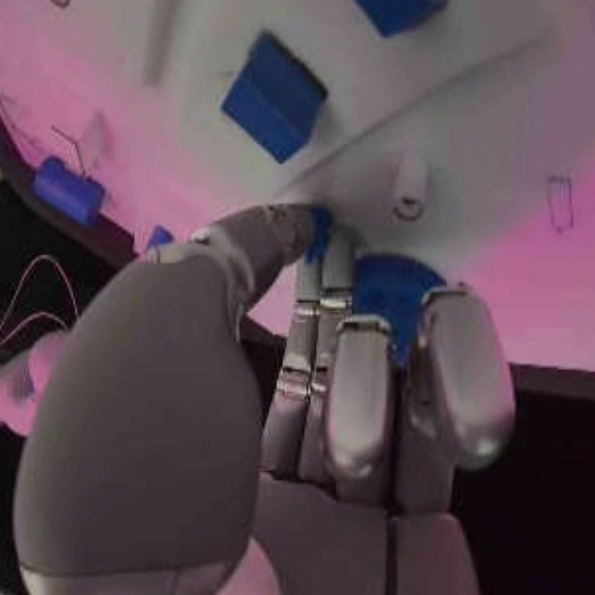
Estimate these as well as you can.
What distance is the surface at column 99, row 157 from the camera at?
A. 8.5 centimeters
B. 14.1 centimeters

B

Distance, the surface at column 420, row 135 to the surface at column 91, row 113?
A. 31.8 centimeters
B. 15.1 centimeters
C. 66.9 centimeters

B

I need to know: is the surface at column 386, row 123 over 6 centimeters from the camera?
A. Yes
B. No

A

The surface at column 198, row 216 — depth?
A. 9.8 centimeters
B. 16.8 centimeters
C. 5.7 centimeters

B

